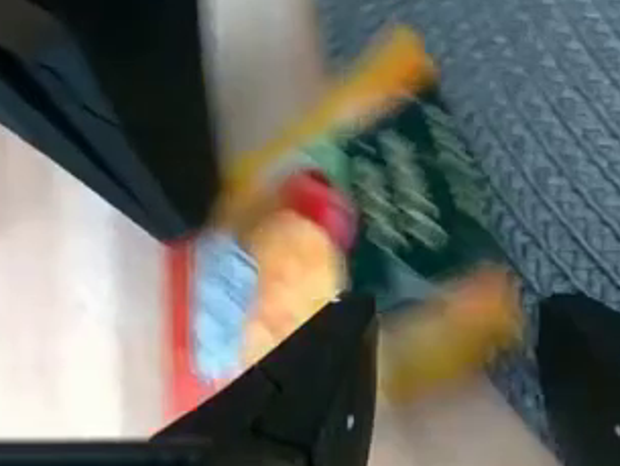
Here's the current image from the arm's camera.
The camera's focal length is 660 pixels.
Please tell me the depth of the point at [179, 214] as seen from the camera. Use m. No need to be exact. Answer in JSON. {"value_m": 0.15}
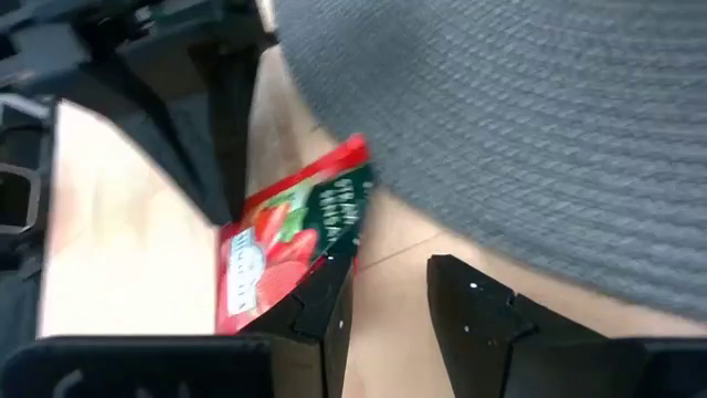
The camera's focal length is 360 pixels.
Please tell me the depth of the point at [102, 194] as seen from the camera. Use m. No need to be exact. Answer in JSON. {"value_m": 0.21}
